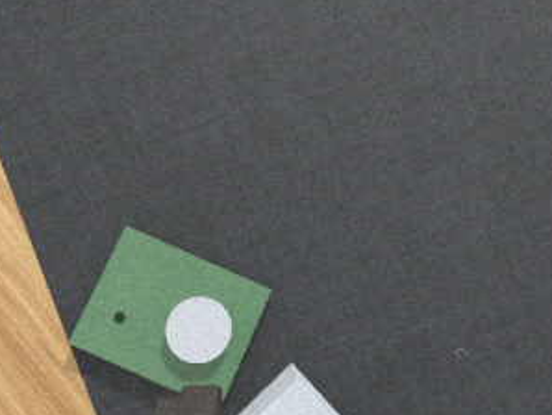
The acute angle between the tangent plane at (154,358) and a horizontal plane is 0°.
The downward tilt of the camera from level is 81°.
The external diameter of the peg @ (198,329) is 1.0 inches.
